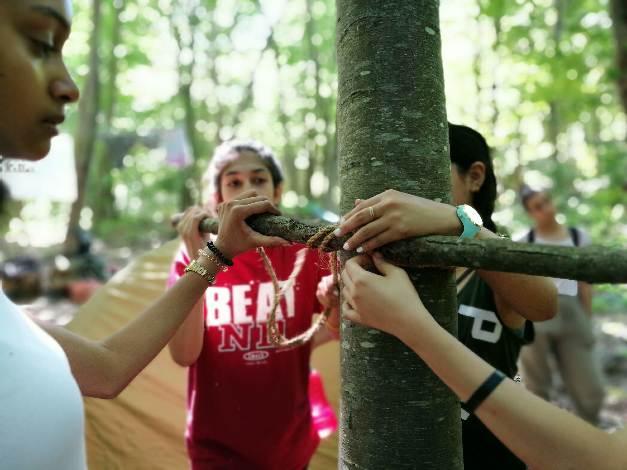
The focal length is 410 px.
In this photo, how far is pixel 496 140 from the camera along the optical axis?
1275 cm

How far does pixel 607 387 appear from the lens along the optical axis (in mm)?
5309

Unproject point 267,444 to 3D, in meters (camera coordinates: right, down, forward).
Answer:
(-0.21, 0.97, 1.92)

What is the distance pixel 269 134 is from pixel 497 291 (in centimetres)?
2266

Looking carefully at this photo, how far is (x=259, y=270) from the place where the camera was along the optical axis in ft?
6.89

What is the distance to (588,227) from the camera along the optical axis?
9695mm

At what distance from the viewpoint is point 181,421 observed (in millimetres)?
3447

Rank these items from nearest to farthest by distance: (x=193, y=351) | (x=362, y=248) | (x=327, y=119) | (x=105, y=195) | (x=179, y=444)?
1. (x=362, y=248)
2. (x=193, y=351)
3. (x=179, y=444)
4. (x=327, y=119)
5. (x=105, y=195)

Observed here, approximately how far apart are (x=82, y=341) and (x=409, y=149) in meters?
1.11

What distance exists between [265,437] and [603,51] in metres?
9.84

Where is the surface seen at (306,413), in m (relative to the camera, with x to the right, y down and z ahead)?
(-0.04, 0.91, 2.10)

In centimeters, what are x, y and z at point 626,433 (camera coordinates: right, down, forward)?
(66, 42, 87)

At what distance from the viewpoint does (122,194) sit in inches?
1017

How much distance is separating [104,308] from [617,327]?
26.6 feet

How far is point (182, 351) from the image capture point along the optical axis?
181 cm

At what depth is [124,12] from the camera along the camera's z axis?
1360cm

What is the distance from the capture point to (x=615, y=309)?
26.1 ft

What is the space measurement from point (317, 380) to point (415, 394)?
2.52 m

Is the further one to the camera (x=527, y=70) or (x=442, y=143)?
(x=527, y=70)

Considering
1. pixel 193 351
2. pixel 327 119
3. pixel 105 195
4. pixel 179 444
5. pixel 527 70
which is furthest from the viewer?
pixel 105 195

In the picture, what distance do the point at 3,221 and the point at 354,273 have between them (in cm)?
1189

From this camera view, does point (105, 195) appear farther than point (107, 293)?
Yes

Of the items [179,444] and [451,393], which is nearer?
[451,393]
